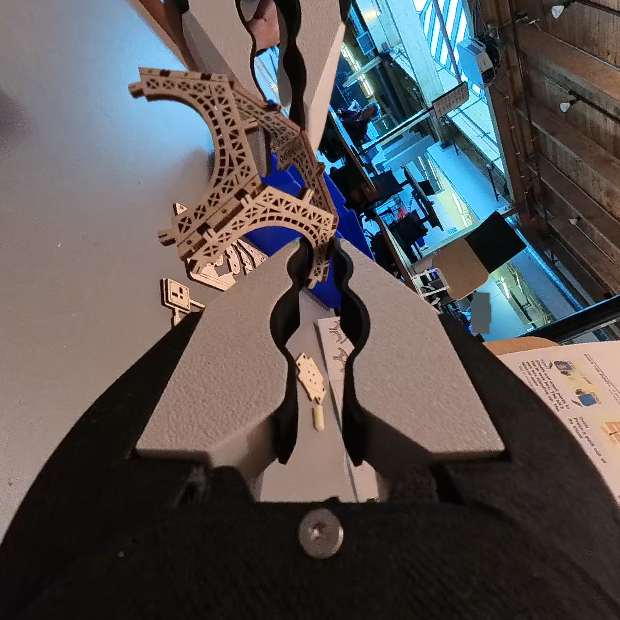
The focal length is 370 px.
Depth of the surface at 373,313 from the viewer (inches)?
The camera is 3.7 in from the surface at 373,313.
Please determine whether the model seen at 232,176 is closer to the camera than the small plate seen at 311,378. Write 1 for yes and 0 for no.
1
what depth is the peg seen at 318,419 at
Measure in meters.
Close to 0.413 m.
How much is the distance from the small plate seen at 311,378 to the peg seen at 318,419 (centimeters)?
It's about 5.4 cm.
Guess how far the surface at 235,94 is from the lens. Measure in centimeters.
Maybe 12.1 cm.
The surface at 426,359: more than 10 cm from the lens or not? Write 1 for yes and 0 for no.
0
